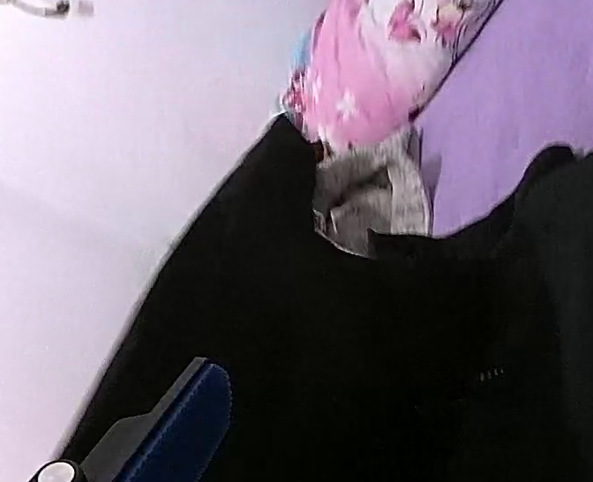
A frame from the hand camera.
### Find the distance between the point at (197, 9) and the camera.
a: 1.4 feet
b: 4.2 feet
c: 2.4 feet
d: 0.8 feet
b

### Find the distance between the point at (164, 142) and the camera.
a: 1.8 feet
b: 5.5 feet
c: 3.2 feet
b

### Find the distance between the point at (222, 109) and the camera.
a: 5.0 feet
b: 3.1 feet
a

